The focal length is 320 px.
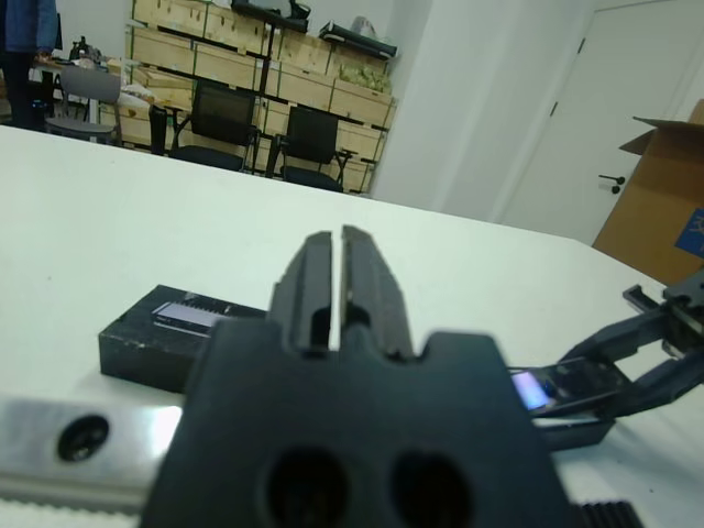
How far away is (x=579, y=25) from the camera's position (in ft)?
7.628

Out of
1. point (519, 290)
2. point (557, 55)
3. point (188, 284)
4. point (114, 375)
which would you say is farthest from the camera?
point (557, 55)

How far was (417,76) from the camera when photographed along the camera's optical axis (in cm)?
255.5

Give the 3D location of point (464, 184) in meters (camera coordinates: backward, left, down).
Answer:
(-2.905, -1.155, -0.735)

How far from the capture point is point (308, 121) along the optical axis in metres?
2.612

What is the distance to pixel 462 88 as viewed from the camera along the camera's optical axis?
8.449 ft

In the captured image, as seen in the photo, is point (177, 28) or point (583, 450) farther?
point (177, 28)

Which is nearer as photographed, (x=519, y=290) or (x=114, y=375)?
(x=114, y=375)

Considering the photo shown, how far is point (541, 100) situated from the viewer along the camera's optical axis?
8.418 ft

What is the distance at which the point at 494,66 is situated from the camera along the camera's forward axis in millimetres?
2490

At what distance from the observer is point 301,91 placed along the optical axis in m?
2.712

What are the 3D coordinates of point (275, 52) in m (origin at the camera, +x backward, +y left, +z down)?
(-2.730, 0.509, -1.808)

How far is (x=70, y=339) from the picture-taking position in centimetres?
18.9

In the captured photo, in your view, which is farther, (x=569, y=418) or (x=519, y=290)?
(x=519, y=290)

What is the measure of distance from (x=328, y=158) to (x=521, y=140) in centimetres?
162.8

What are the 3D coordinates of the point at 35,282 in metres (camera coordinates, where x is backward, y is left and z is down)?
(-0.224, 0.210, 0.011)

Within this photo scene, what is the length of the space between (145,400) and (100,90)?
3.203 meters

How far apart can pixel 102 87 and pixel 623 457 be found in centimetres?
336.0

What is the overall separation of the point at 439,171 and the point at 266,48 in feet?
5.857

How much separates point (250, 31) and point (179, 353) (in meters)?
3.207

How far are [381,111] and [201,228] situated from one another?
286.8 cm

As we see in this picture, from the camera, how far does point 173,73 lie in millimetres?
2716

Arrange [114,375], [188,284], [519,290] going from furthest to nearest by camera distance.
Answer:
[519,290], [188,284], [114,375]
